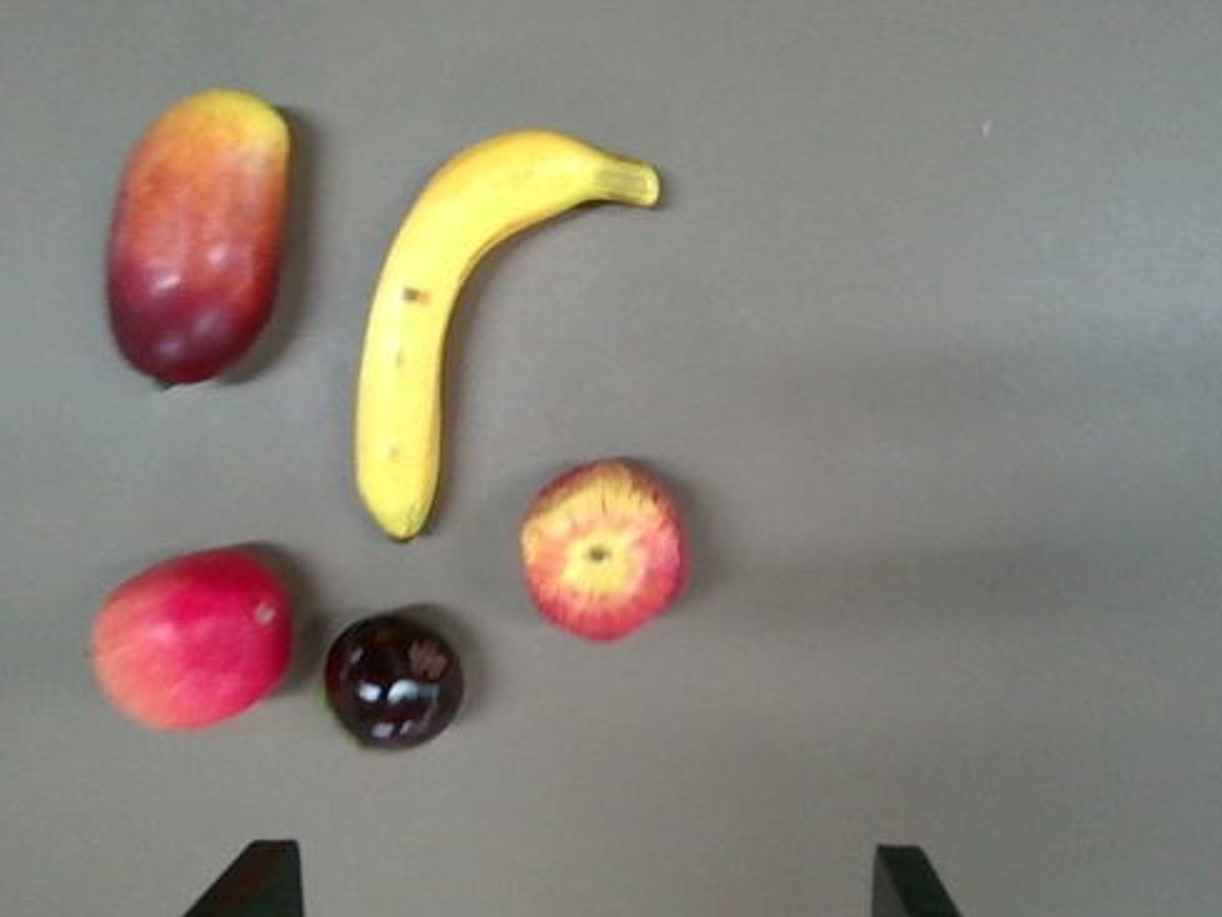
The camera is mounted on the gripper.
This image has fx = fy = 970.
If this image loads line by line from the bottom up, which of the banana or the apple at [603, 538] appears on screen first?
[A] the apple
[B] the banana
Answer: A
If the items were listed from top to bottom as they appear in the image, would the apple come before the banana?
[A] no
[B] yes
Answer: A
